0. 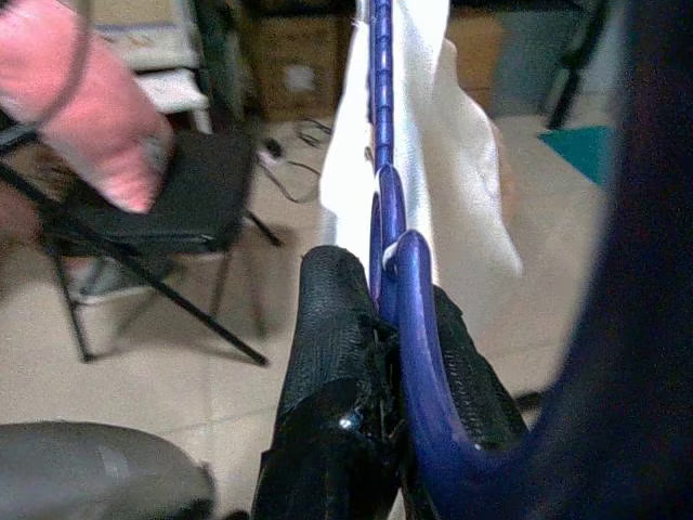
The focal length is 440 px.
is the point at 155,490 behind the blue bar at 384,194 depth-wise Yes
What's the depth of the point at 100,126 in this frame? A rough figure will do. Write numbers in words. Sixty-seven centimetres
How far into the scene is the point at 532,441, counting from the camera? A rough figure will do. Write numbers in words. Six centimetres
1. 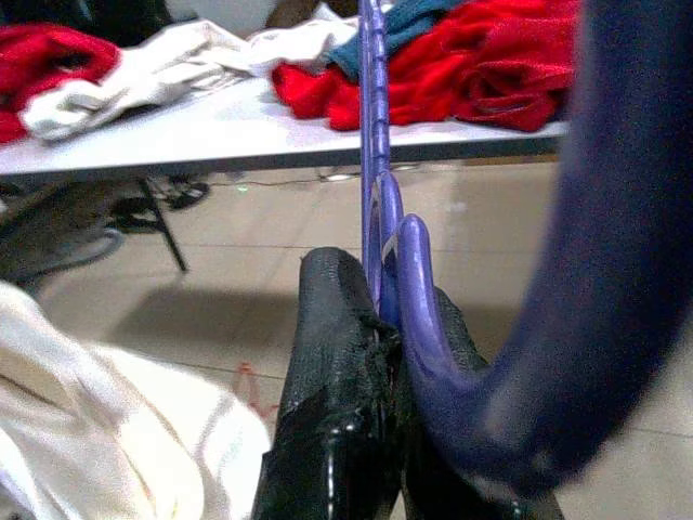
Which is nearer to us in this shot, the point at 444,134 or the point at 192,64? The point at 444,134
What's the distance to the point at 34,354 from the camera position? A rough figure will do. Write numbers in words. Twenty-five centimetres
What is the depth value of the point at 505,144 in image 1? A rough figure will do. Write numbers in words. Thirty-six centimetres
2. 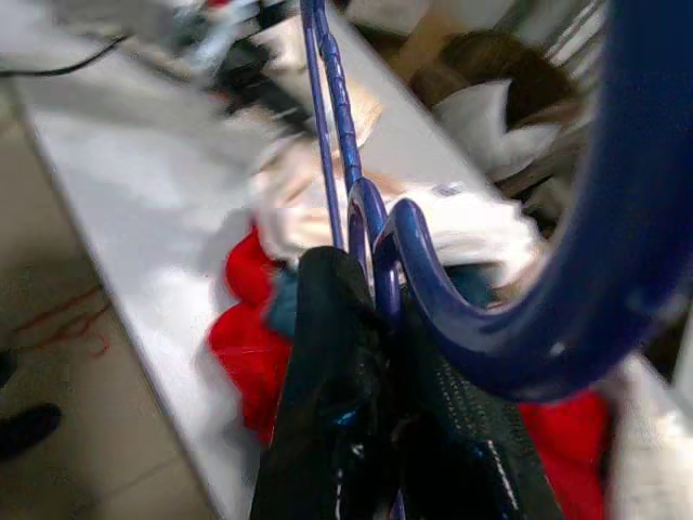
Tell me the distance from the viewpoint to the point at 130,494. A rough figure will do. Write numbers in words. Eighty-five centimetres
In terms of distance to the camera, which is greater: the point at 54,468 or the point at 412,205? The point at 54,468
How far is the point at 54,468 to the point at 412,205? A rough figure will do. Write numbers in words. One hundred one centimetres
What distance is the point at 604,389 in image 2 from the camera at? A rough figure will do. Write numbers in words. Thirty-six centimetres
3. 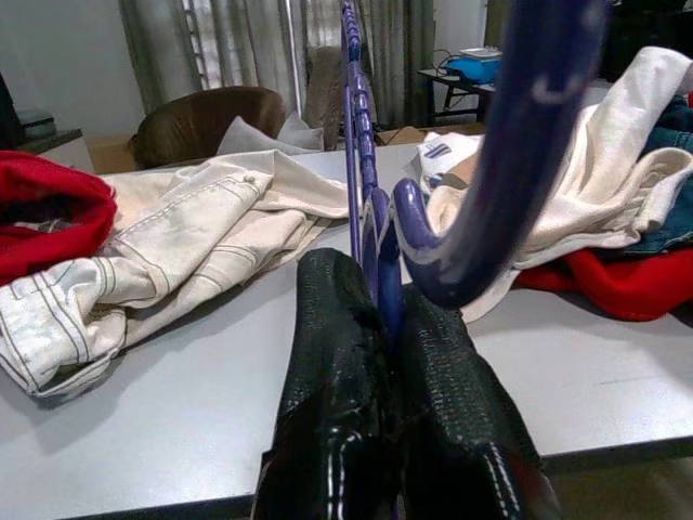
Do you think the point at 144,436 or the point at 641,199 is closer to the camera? The point at 144,436
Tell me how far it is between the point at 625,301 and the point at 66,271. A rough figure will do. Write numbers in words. Thirty-eight centimetres
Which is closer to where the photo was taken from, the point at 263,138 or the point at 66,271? The point at 66,271
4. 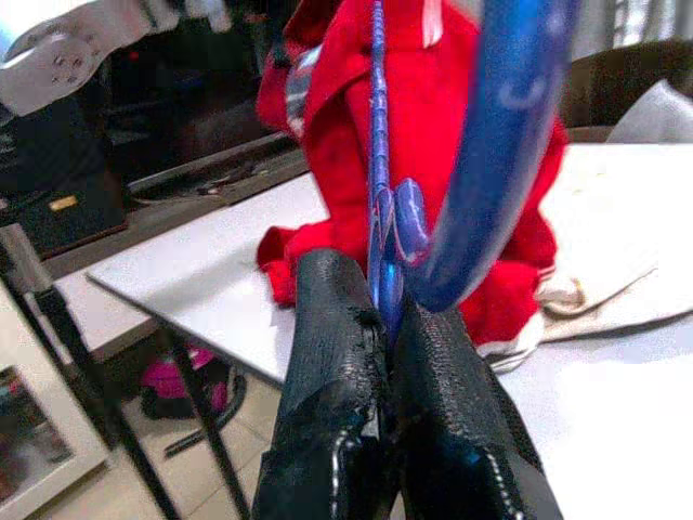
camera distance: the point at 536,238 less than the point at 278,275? Yes
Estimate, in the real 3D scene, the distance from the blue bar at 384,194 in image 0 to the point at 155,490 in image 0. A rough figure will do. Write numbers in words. Forty centimetres
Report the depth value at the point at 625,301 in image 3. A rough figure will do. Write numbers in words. Thirty centimetres
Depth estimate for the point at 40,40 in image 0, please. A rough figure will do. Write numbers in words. Fifty-nine centimetres
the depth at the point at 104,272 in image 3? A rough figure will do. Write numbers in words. Thirty centimetres
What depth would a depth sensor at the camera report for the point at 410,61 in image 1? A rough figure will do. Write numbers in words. Forty centimetres
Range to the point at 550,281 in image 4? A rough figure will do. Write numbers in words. Thirty centimetres
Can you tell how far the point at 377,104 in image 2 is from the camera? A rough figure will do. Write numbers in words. Seventy-six centimetres
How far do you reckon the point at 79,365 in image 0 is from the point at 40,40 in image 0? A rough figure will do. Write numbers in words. Sixty-nine centimetres
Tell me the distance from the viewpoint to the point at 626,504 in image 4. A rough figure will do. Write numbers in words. Twenty centimetres
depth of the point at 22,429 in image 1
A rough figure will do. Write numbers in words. Twenty-three centimetres
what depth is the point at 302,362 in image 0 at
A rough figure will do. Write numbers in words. Six centimetres
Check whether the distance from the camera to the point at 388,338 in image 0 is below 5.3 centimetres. No
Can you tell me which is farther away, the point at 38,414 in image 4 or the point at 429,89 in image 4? The point at 38,414 in image 4
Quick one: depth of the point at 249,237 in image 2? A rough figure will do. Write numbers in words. Forty centimetres
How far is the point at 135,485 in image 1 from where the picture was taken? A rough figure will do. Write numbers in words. Twenty-six centimetres
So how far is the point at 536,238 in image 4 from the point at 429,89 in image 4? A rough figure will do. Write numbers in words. Eleven centimetres
